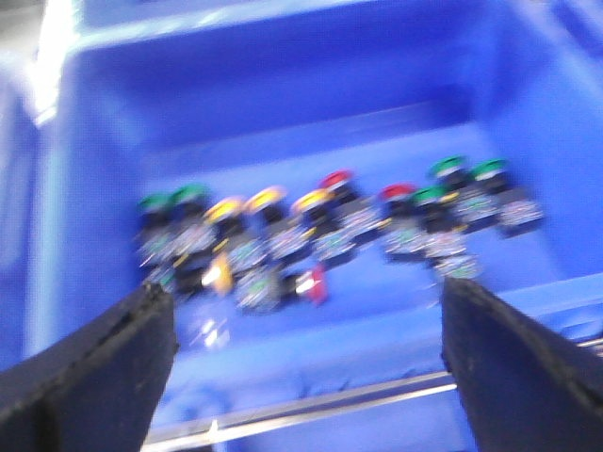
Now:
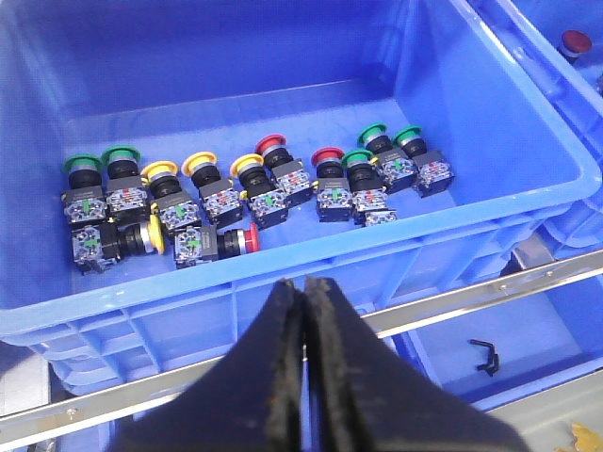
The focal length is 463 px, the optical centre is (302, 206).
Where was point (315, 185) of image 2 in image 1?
[381, 225]
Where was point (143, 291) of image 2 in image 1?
[195, 372]
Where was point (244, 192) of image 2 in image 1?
[308, 232]
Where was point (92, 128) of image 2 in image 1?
[166, 163]
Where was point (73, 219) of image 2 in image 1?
[144, 261]
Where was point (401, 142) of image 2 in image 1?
[482, 177]
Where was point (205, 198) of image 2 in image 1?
[269, 238]
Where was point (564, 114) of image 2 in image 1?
out of view
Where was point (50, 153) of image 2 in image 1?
[125, 193]
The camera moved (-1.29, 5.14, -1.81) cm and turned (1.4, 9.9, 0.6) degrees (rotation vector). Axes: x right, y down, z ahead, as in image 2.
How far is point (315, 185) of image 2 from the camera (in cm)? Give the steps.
Match in image 1: (381, 225)
Lens distortion: small
With the camera's turn undone = (381, 225) rotated by (-1.4, -9.9, -0.6) degrees = (301, 236)
Disparity in y = 236 - 185 = 51 px
Pixels from centre = 236 - 206 = 30 px
Depth = (focal length * move down - pixels from centre * move ahead) / disparity = (463 * 5.14 - 30 * (-1.81)) / 51 = (2379.82 - (-54.3)) / 51 = 2434.12 / 51 = 47.7 cm
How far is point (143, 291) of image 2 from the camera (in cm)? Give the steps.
Match in image 1: (195, 372)
Lens distortion: small
With the camera's turn undone = (195, 372) rotated by (-1.4, -9.9, -0.6) degrees = (107, 397)
Disparity in y = 397 - 291 = 106 px
Pixels from centre = 397 - 206 = 191 px
Depth = (focal length * move down - pixels from centre * move ahead) / disparity = (463 * 5.14 - 191 * (-1.81)) / 106 = (2379.82 - (-345.71)) / 106 = 2725.53 / 106 = 25.7 cm
